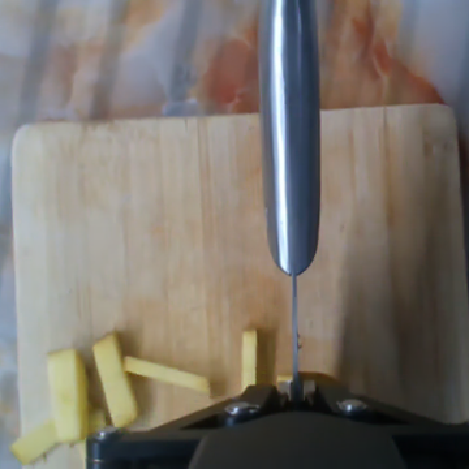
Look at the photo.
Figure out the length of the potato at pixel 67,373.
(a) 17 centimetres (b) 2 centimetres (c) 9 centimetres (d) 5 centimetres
(d) 5 centimetres

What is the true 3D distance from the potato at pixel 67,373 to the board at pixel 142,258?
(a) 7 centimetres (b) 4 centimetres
(a) 7 centimetres

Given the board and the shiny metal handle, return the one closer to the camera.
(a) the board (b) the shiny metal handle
(b) the shiny metal handle

